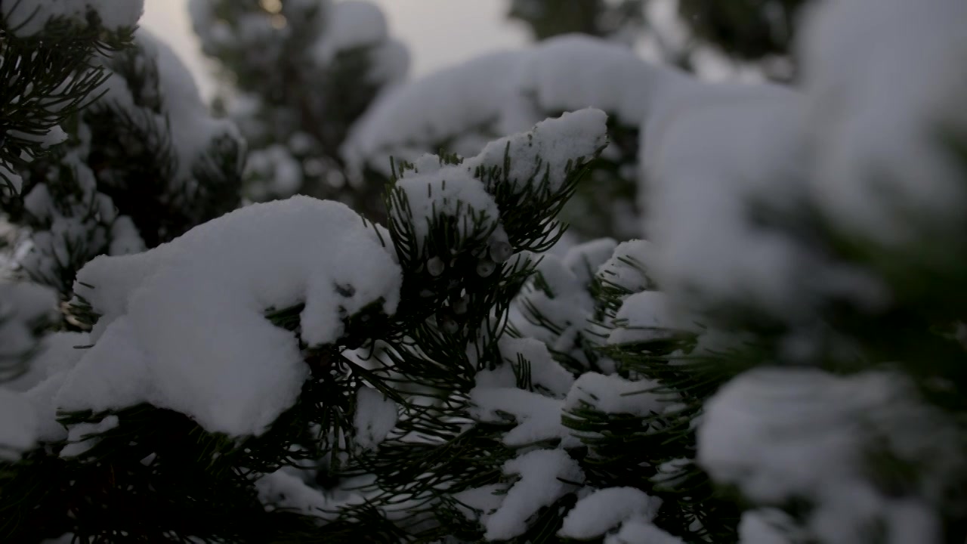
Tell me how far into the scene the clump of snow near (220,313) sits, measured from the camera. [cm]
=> Around 42.6cm
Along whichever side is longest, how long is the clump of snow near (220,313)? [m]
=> Around 0.160m
